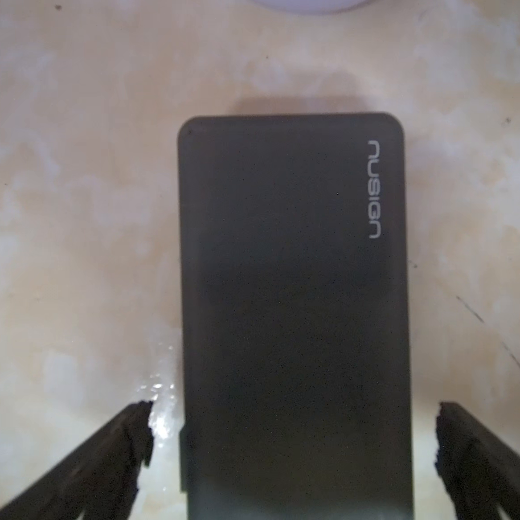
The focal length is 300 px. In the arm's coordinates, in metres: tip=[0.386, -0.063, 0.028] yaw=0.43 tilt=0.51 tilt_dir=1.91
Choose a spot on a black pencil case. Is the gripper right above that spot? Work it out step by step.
Black pencil case: pixel (293, 287)
Where the gripper would land: (291, 419)
Error right in the image ≈ 0.002 m
Error up in the image ≈ 0.040 m
Image right, in the arm's axes = (cos(yaw), sin(yaw)) = (cos(0.43), sin(0.43)) = (0.909, 0.417)
Image up, in the arm's axes = (-sin(yaw), cos(yaw)) = (-0.417, 0.909)
Move = error right × image right + error up × image up = 0.002 × (0.909, 0.417) + 0.040 × (-0.417, 0.909) = (-0.015, 0.037) m
Target = tip + move = (0.386, -0.063) + (-0.015, 0.037) = (0.371, -0.026) m
Distance to move = √((-0.015)² + 0.037²) = 0.040 m
Lined up (within 0.02 m)? 0.040 ≥ 0.02, so no
